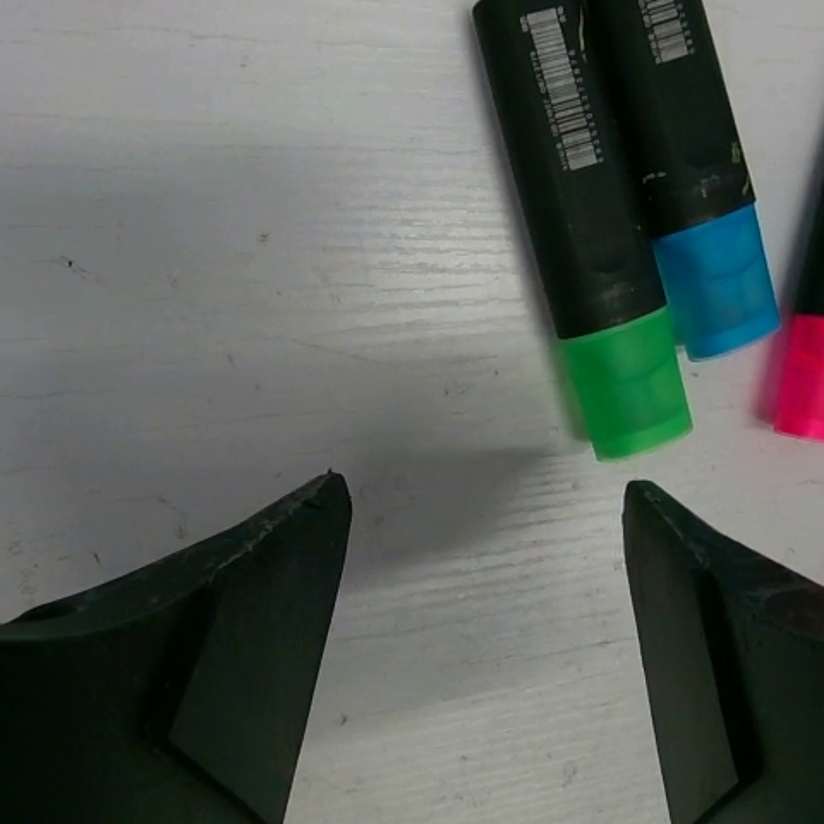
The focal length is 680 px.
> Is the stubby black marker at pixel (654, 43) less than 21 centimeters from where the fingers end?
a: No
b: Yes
b: Yes
